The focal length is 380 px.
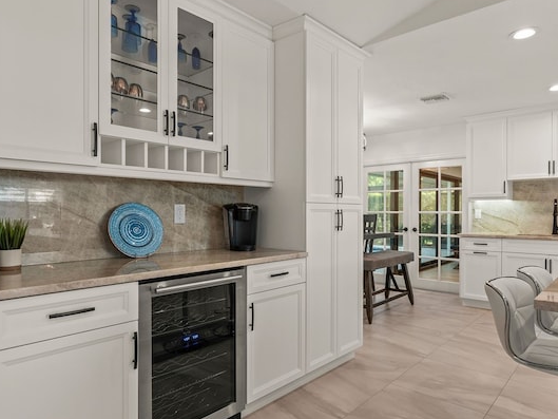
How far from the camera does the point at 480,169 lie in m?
4.89

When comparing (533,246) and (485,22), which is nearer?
(485,22)

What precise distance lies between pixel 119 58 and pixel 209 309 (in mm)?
1398

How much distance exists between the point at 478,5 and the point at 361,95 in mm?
1000

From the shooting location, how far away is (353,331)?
302 cm

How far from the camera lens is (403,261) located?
4.54 m

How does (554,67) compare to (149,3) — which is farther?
(554,67)

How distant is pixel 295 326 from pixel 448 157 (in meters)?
4.07

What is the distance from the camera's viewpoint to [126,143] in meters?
2.10

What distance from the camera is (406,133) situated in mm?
5904

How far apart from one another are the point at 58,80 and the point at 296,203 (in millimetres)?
1530

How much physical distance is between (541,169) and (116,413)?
498 centimetres

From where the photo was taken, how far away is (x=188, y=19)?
2.28 meters

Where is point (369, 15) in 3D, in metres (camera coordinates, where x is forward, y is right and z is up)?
(2.58, 0.62, 1.33)

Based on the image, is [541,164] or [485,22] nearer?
[485,22]

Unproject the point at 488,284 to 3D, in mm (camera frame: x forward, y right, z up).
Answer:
(1624, 926, -330)

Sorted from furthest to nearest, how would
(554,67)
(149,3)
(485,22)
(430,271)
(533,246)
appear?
1. (430,271)
2. (533,246)
3. (554,67)
4. (485,22)
5. (149,3)

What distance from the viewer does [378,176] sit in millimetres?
6263

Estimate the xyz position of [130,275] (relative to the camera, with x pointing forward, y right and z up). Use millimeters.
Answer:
(1657, -649, -291)

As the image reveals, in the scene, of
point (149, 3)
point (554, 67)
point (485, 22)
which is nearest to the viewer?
point (149, 3)

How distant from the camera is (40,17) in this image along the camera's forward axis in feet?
5.59

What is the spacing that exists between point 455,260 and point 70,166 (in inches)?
203

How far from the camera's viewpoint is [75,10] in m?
1.81
